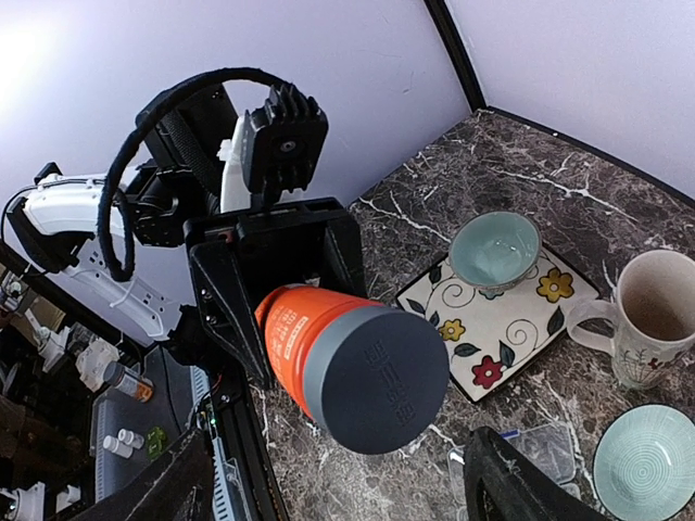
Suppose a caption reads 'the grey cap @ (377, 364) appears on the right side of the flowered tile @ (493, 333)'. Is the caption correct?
No.

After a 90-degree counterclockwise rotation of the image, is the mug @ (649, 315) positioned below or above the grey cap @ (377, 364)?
Above.

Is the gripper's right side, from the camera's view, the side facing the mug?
Yes.

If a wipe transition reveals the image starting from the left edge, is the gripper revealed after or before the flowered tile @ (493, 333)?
Before.

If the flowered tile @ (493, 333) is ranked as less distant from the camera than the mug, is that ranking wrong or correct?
Wrong.

